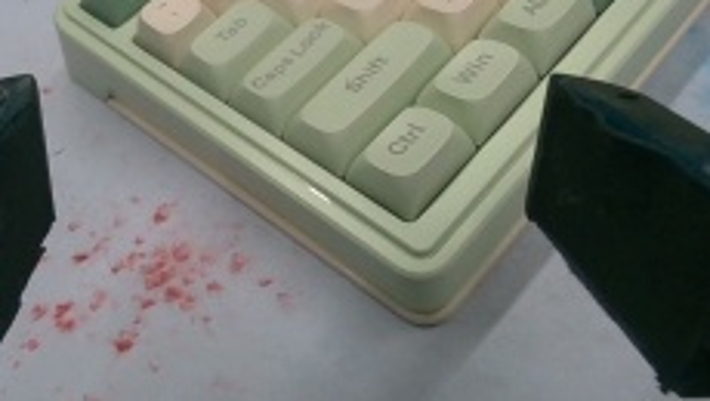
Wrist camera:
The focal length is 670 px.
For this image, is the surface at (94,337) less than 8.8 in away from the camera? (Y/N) Y.
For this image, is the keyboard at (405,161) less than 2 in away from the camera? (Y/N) N.
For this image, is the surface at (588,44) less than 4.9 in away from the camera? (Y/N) N.
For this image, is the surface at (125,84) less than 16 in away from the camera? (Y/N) Y.
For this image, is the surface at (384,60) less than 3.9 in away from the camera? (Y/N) N.
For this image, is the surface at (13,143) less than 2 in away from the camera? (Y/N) N.
